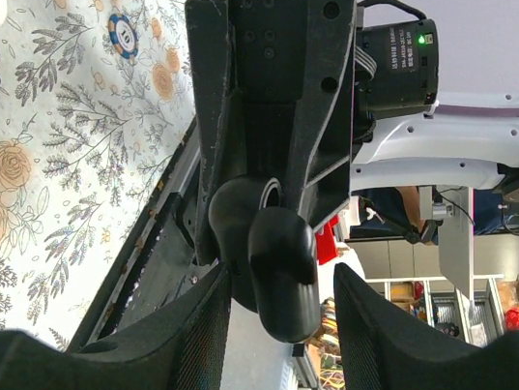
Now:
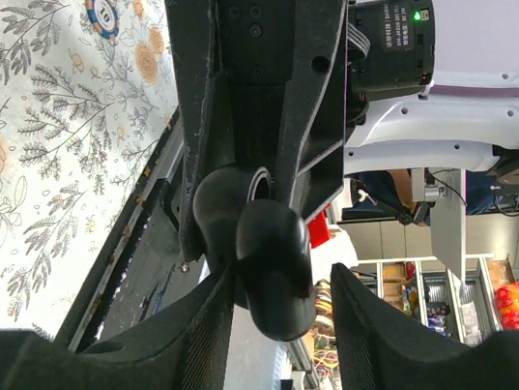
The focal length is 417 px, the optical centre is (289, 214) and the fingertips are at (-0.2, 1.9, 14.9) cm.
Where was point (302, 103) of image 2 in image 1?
[311, 119]
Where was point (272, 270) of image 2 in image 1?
[280, 273]
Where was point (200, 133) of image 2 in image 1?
[216, 146]
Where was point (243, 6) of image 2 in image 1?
[258, 30]
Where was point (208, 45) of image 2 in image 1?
[225, 66]
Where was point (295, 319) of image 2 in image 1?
[300, 319]
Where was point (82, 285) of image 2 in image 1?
[96, 293]
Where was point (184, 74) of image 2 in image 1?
[202, 91]
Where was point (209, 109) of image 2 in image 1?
[224, 124]
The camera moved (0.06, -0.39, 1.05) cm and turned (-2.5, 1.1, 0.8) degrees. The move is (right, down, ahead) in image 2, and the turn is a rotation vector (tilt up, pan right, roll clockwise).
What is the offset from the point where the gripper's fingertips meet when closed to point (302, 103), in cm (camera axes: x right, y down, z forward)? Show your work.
In image 1: (311, 119)
Lens distortion: small
With the camera's turn undone = (311, 119) rotated by (2.5, -1.1, -0.8) degrees = (302, 99)
Disparity in y = 99 − 103 = -4 px, too small to triangulate
Estimated depth ≈ 16.6 cm
Right of the camera = (x − centre x) × depth ÷ focal length = (302 − 289) × 16.6 ÷ 417 = 0.5 cm
Down from the camera = (y − centre y) × depth ÷ focal length = (103 − 214) × 16.6 ÷ 417 = -4.4 cm
From the fingertips = (right, down, depth) − fingertips = (0.5, -4.4, 16.6) − (-0.2, 1.9, 14.9) = (0.7, -6.3, 1.7) cm
If I closed now, would that point be between the fingertips? no
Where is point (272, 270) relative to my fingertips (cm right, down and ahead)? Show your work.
In image 1: (280, 273)
Lens distortion: small
With the camera's turn undone = (280, 273) rotated by (2.5, -1.1, -0.8) degrees = (273, 255)
Disparity in y = 255 − 270 = -15 px
Pixels from centre = 255 − 214 = 41 px
Depth = (focal length × move down − pixels from centre × move ahead) ÷ disparity = (417 × (-0.39) − 41 × 1.05) ÷ (-15) = (-162.63 − 43.05) ÷ (-15) = -205.68 ÷ (-15) = 13.7 cm
Right of the camera = (x − centre x) × depth ÷ focal length = (272 − 289) × 13.7 ÷ 417 = -0.6 cm
Down from the camera = (y − centre y) × depth ÷ focal length = (270 − 214) × 13.7 ÷ 417 = 1.8 cm
From the fingertips = (right, down, depth) − fingertips = (-0.6, 1.8, 13.7) − (-0.2, 1.9, 14.9) = (-0.4, -0.1, -1.2) cm
If I closed now, would that point be between the fingertips? yes
